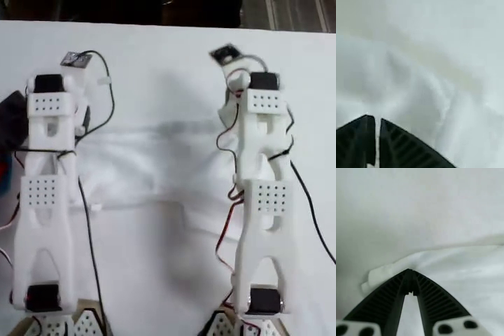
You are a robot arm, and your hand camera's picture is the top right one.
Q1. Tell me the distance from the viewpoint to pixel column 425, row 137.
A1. Approximately 15.6 centimetres

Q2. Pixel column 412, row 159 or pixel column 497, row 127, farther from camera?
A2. Pixel column 497, row 127

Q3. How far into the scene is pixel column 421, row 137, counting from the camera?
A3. Approximately 15.5 centimetres

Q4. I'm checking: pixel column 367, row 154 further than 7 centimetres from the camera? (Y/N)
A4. Y

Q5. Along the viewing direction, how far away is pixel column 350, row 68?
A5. Approximately 14.3 centimetres

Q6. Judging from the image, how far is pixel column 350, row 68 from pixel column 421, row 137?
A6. Approximately 4.4 centimetres

